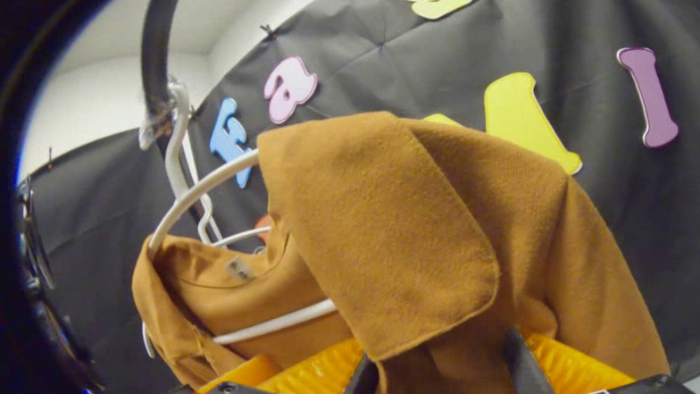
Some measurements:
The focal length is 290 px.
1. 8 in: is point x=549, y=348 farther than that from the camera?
No
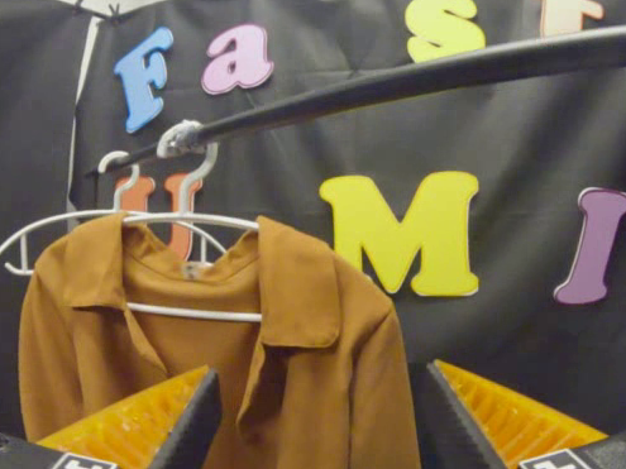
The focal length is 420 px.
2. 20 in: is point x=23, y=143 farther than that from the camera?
Yes
